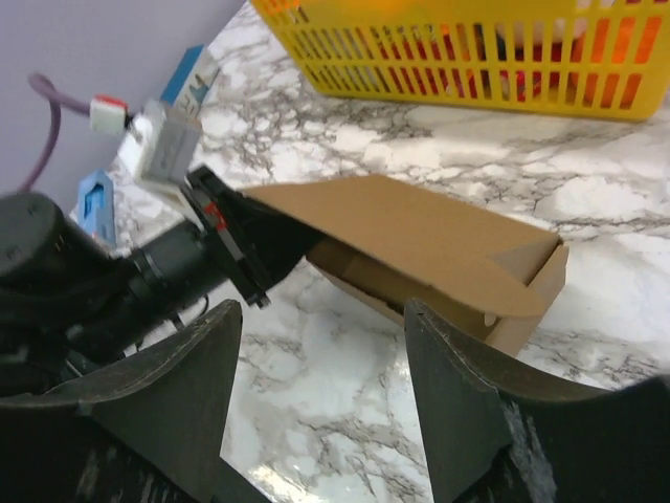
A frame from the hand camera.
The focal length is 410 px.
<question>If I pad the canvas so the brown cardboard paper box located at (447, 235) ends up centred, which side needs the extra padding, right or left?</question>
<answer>Right.</answer>
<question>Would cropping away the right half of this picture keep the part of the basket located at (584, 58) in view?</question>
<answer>No.</answer>
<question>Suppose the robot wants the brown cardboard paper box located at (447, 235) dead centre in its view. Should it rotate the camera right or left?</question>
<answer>Right.</answer>
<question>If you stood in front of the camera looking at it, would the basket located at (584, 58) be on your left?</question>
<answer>Yes.</answer>
